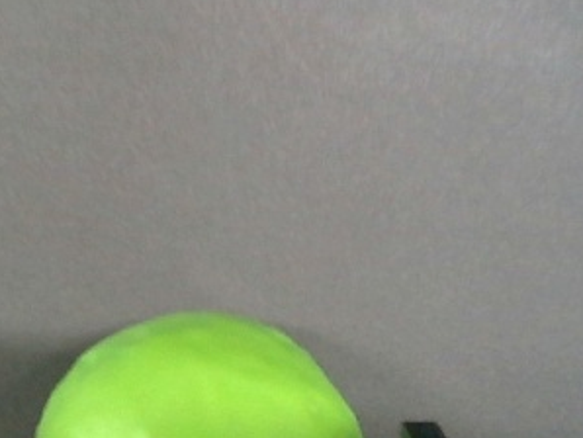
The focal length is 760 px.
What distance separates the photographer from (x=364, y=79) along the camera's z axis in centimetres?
20.7

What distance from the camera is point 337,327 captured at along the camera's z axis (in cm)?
20.7

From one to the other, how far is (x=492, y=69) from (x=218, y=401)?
122mm

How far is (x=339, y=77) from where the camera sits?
206 millimetres

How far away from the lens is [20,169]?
19.6cm

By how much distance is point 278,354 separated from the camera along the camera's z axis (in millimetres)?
159

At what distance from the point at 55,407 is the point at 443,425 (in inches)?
4.26

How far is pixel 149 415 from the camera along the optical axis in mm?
140

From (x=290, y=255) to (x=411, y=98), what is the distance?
2.11 inches

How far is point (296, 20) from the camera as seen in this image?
0.204m

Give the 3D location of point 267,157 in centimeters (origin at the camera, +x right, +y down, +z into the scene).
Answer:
(-0.7, -1.7, 20.4)

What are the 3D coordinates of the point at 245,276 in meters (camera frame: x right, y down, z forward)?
(-0.013, 0.015, 0.203)

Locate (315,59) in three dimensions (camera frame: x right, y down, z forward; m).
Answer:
(0.006, -0.043, 0.205)

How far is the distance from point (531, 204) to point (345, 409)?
0.088m

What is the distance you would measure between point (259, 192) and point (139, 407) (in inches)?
3.08

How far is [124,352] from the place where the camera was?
0.501ft

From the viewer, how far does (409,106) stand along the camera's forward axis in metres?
0.208
